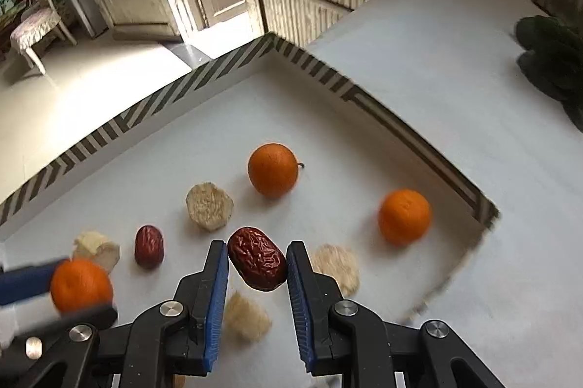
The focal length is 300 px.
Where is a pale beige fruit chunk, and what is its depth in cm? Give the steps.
Location: (209, 206)
Edge pixels: (188, 193), (228, 219)
Apparent span = sqrt((228 - 188)^2 + (219 - 193)^2) = 48 px
Physical span: about 3.0 cm
Depth = focal length * physical span / apparent span = 300 * 3.0 / 48 = 18.8 cm
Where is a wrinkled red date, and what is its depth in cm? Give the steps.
Location: (253, 252)
Edge pixels: (236, 230), (277, 287)
Apparent span = sqrt((277 - 236)^2 + (287 - 230)^2) = 70 px
Physical span: about 2.7 cm
Depth = focal length * physical span / apparent span = 300 * 2.7 / 70 = 11.6 cm
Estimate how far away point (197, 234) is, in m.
0.189
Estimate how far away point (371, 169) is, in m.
0.189
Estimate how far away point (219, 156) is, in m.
0.219
